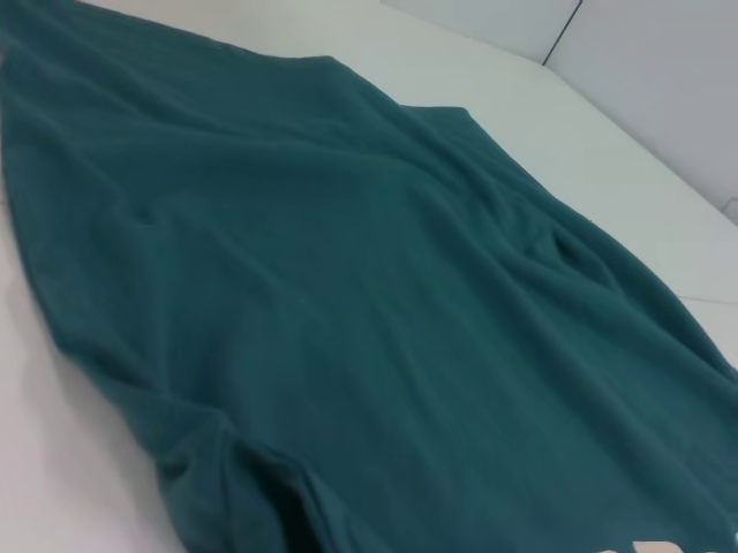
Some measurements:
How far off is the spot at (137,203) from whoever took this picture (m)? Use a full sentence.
In this image, the depth of the spot at (137,203) is roughly 0.322 metres.

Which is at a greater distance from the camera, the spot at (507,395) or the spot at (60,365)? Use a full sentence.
Ranking the spot at (507,395) and the spot at (60,365) by depth, the farther comes out as the spot at (507,395).

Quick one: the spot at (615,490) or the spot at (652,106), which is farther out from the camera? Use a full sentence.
For the spot at (652,106) versus the spot at (615,490), the deeper object is the spot at (652,106).

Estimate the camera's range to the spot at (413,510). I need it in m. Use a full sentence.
Along the camera's viewing axis, the spot at (413,510) is 0.255 metres out.

